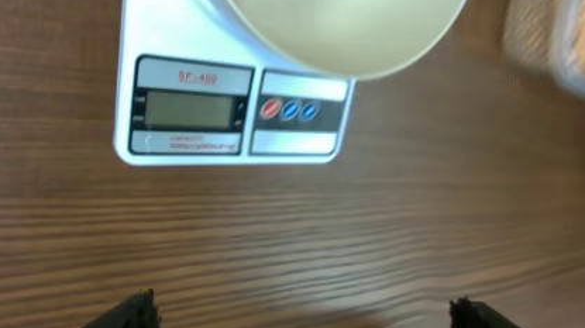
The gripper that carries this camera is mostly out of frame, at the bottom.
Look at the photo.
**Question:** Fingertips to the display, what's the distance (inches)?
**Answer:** 7.3

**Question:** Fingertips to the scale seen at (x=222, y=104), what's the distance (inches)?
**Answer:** 7.6

